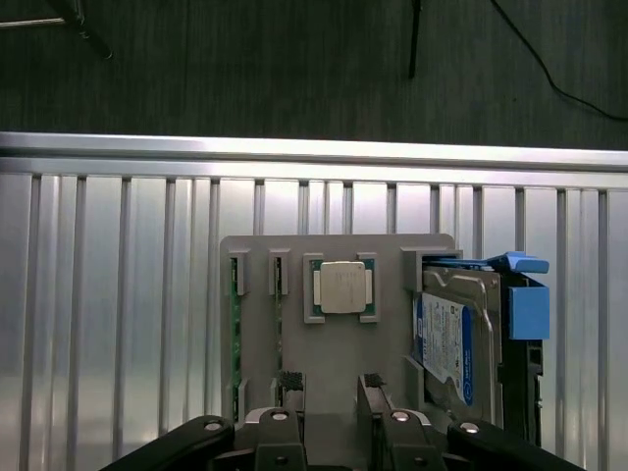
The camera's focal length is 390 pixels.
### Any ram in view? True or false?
True

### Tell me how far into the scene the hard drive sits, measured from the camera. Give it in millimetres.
Approximately 251 mm

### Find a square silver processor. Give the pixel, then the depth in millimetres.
(340,288), 325 mm

